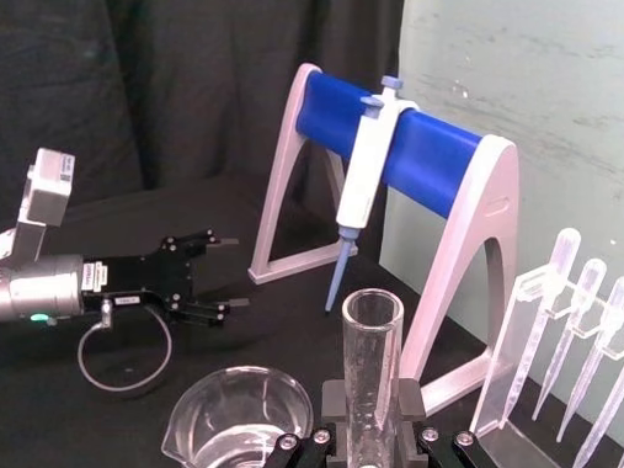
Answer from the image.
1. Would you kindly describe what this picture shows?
A laboratory-style setup on a black surface shows a gripper holding a clear tube in the foreground, with lab equipment and another robot arm around it.
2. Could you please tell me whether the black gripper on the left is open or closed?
Open
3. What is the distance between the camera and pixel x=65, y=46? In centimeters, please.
70.8 cm
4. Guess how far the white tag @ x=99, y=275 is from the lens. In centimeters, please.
45.2 cm
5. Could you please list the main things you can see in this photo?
Robot arm with gripper, pipette on a stand, glass beaker, clear tube, plastic droppers in a rack
